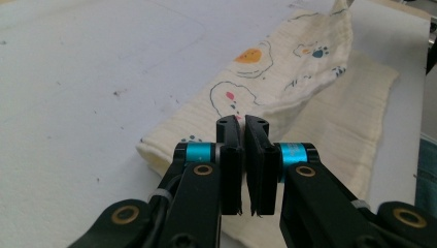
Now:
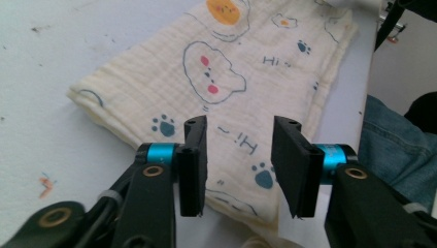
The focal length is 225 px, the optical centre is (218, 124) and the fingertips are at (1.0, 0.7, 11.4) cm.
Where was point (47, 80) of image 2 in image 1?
[128, 142]
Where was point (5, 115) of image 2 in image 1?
[100, 176]
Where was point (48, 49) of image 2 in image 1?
[127, 111]
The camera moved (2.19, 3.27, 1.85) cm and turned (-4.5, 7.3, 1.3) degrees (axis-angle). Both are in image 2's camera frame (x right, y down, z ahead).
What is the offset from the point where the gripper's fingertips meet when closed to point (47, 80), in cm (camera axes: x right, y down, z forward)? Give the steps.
Same point in image 1: (128, 142)
Lens distortion: small
Corrected for the turn = (128, 142) rotated by (4.5, -7.3, -1.3) degrees = (93, 127)
Disparity in y = 127 - 80 = 47 px
Pixels from centre = 127 - 124 = 3 px
Depth = (focal length · move down - pixels from centre · move ahead) / disparity = (225 · 3.27 - 3 · 1.85) / 47 = (735.75 - 5.55) / 47 = 730.2 / 47 = 15.5 cm
Right of the camera = (x - centre x) · depth / focal length = (47 - 218) · 15.5 / 225 = -11.8 cm
Down from the camera = (y - centre y) · depth / focal length = (80 - 124) · 15.5 / 225 = -3.0 cm
From the fingertips = (right, down, depth) - fingertips = (-11.8, -3.0, 15.5) - (1.0, 0.7, 11.4) = (-12.8, -3.7, 4.1) cm
Between the fingers? no
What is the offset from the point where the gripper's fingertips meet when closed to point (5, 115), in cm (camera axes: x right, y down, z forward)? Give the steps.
Same point in image 1: (100, 176)
Lens distortion: small
Corrected for the turn = (100, 176) rotated by (4.5, -7.3, -1.3) degrees = (64, 164)
Disparity in x = 64 - 5 = 59 px
Pixels from centre = 64 - 218 = -154 px
Depth = (focal length · move right - pixels from centre · move ahead) / disparity = (225 · 2.19 - (-154) · 1.85) / 59 = (492.75 - (-284.9)) / 59 = 777.65 / 59 = 13.2 cm
Right of the camera ≈ -12.7 cm
Down from the camera ≈ -0.5 cm
From the fingertips = (right, down, depth) - fingertips = (-12.7, -0.5, 13.2) - (1.0, 0.7, 11.4) = (-13.7, -1.2, 1.8) cm
Between the fingers? no
